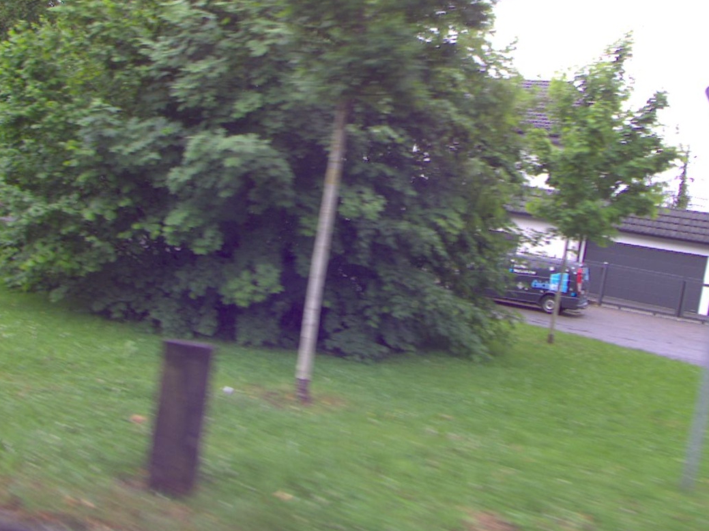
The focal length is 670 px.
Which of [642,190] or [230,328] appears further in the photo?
[642,190]

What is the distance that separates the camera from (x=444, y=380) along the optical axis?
852cm

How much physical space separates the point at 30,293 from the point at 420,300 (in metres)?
6.04

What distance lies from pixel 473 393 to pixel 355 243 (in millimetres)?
2494

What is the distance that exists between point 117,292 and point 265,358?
2.55m

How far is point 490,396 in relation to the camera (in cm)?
792

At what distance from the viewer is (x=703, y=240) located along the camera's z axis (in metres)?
29.5

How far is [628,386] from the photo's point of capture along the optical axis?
10.5m

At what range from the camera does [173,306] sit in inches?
359

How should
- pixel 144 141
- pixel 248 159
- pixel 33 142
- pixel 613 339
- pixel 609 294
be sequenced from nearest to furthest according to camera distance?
pixel 248 159 → pixel 144 141 → pixel 33 142 → pixel 613 339 → pixel 609 294

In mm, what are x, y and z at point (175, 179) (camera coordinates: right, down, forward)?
(-2125, -983, 7909)

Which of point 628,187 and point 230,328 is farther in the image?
point 628,187

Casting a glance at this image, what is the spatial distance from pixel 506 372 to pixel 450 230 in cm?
227

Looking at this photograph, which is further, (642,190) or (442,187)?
(642,190)

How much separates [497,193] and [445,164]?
6.64 feet

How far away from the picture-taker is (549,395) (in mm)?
8727

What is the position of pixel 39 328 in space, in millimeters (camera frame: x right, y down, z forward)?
(-3564, 688, 7529)

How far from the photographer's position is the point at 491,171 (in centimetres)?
1009

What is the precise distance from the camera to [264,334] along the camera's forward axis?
9.05 m

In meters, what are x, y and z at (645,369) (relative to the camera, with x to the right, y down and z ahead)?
(5.23, 1.81, 12.36)

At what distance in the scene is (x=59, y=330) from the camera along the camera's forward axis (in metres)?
7.84

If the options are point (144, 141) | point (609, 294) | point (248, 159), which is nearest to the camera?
point (248, 159)

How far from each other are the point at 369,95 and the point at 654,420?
5.08m
